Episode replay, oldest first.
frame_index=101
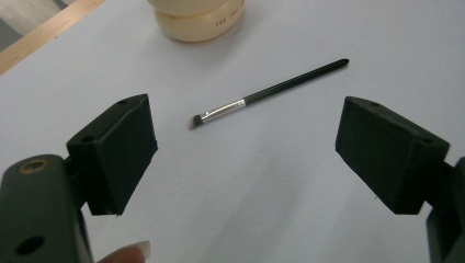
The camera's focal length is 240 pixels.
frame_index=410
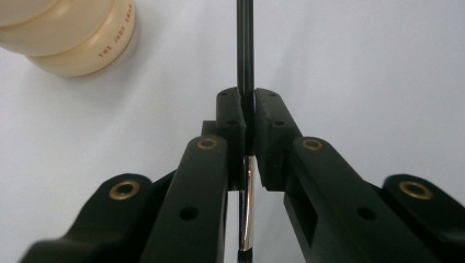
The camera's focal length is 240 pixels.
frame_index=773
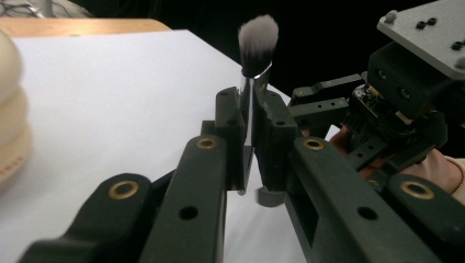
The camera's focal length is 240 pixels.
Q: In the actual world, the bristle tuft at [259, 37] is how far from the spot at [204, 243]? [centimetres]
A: ~6.8 centimetres
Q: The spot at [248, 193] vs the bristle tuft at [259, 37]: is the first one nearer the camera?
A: no
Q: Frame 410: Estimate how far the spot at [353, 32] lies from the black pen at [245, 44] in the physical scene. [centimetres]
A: ~13.7 centimetres
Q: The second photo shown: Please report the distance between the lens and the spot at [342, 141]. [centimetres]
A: ~17.2 centimetres
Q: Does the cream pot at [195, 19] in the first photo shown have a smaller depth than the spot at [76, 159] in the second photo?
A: no
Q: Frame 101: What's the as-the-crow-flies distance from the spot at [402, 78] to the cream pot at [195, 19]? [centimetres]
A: ~19.6 centimetres
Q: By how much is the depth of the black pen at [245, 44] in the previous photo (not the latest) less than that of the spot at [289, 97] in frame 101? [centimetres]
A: 10.8 centimetres
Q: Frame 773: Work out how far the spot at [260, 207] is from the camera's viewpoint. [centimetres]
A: ~25.8 centimetres
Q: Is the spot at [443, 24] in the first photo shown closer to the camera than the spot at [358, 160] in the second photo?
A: no
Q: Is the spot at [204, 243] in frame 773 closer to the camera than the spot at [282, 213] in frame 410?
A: yes
